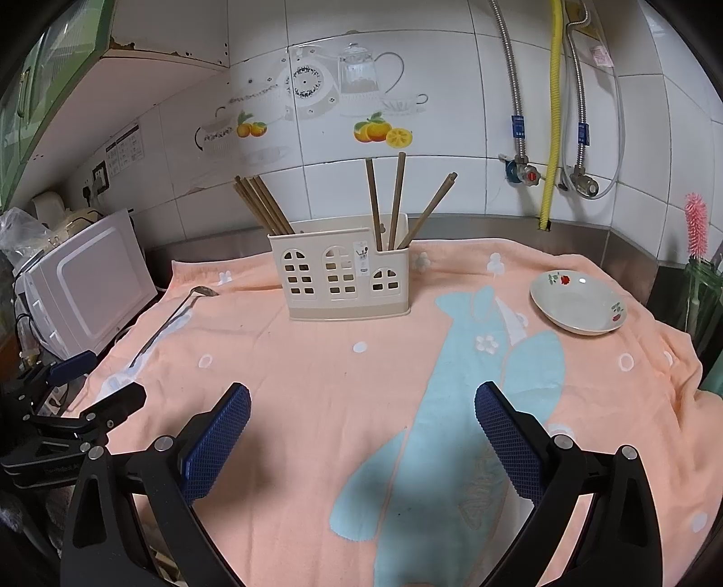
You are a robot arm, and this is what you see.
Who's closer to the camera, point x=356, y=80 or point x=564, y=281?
Point x=356, y=80
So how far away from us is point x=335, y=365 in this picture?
~345 millimeters
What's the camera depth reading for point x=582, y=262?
~406 millimeters
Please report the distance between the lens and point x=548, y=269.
~434 millimeters
